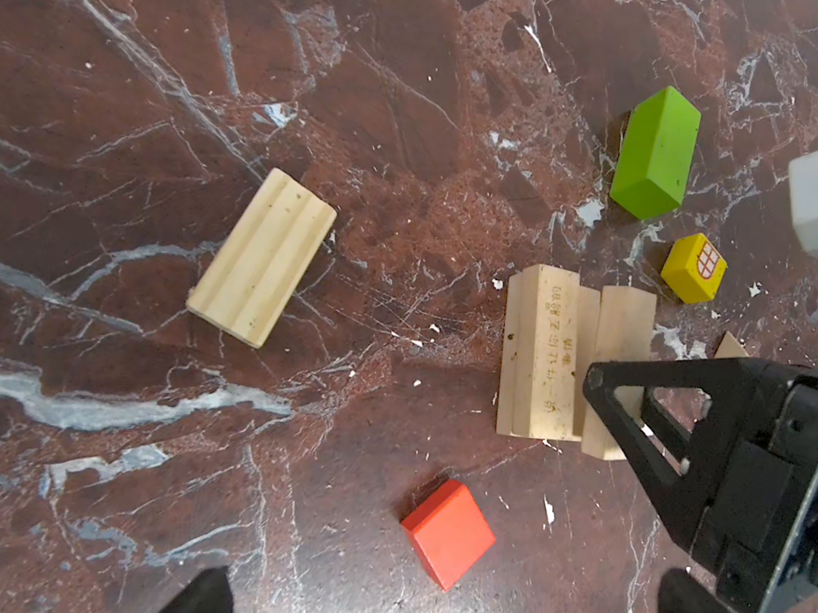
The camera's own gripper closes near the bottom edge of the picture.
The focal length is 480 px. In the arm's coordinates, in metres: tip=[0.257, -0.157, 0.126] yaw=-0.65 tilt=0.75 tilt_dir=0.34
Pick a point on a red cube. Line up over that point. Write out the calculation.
Red cube: at (446, 528)
Going straight down, the gripper lands at: (313, 495)
Offset right in the picture ≈ 0.054 m
Offset up in the picture ≈ -0.015 m
Picture right, in the arm's axes = (cos(yaw), sin(yaw)) = (cos(-0.65), sin(-0.65)) = (0.796, -0.605)
Picture up, in the arm's axes = (-sin(yaw), cos(yaw)) = (0.605, 0.796)
Move = offset right × picture right + offset up × picture up = 0.054 × (0.796, -0.605) + (-0.015) × (0.605, 0.796) = (0.034, -0.045) m
New position = tip + move = (0.257, -0.157) + (0.034, -0.045) = (0.291, -0.202) m
Distance to move = √(0.034² + (-0.045)²) = 0.056 m
Lined up before the move (within 0.02 m)? 0.056 ≥ 0.02, so no
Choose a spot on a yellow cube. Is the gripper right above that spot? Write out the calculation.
Yellow cube: at (694, 268)
Going straight down, the gripper lands at: (313, 495)
Offset right in the picture ≈ 0.217 m
Offset up in the picture ≈ 0.109 m
Picture right, in the arm's axes = (cos(yaw), sin(yaw)) = (cos(-0.65), sin(-0.65)) = (0.796, -0.605)
Picture up, in the arm's axes = (-sin(yaw), cos(yaw)) = (0.605, 0.796)
Move = offset right × picture right + offset up × picture up = 0.217 × (0.796, -0.605) + 0.109 × (0.605, 0.796) = (0.239, -0.045) m
New position = tip + move = (0.257, -0.157) + (0.239, -0.045) = (0.496, -0.202) m
Distance to move = √(0.239² + (-0.045)²) = 0.243 m
Lined up (within 0.02 m)? 0.243 ≥ 0.02, so no
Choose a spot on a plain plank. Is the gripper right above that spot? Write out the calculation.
Plain plank: at (627, 303)
Going straight down, the gripper lands at: (313, 495)
Offset right in the picture ≈ 0.141 m
Offset up in the picture ≈ 0.079 m
Picture right, in the arm's axes = (cos(yaw), sin(yaw)) = (cos(-0.65), sin(-0.65)) = (0.796, -0.605)
Picture up, in the arm's axes = (-sin(yaw), cos(yaw)) = (0.605, 0.796)
Move = offset right × picture right + offset up × picture up = 0.141 × (0.796, -0.605) + 0.079 × (0.605, 0.796) = (0.160, -0.022) m
New position = tip + move = (0.257, -0.157) + (0.160, -0.022) = (0.417, -0.179) m
Distance to move = √(0.160² + (-0.022)²) = 0.162 m
Lined up (within 0.02 m)? 0.162 ≥ 0.02, so no
